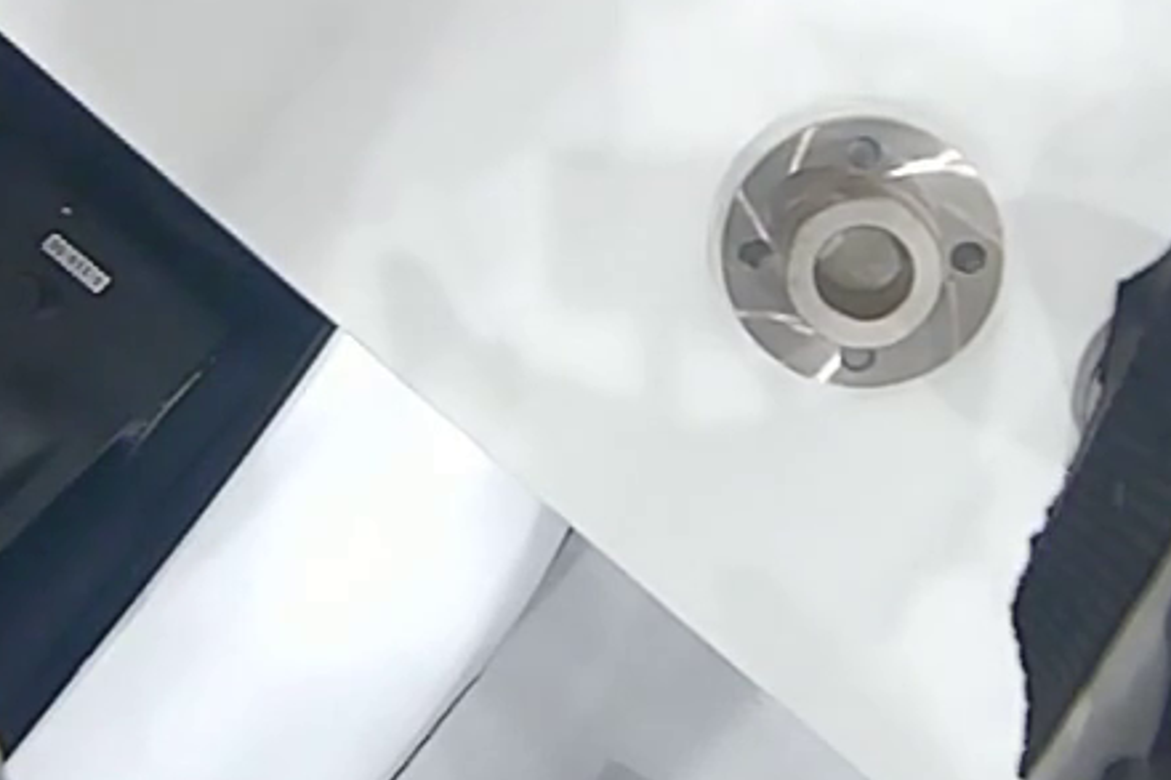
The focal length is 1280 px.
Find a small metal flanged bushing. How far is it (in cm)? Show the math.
Location: (858, 235)
Edge pixels: (719, 251), (1004, 251)
Size in the image = 1004 - 719 = 285 px
Real size: about 5.8 cm
Distance from the camera = focal length * real size / size in the image = 1280 * 5.8 / 285 = 26.0 cm
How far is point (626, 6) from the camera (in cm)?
27.0
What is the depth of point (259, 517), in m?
0.580
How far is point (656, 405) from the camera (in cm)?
28.3
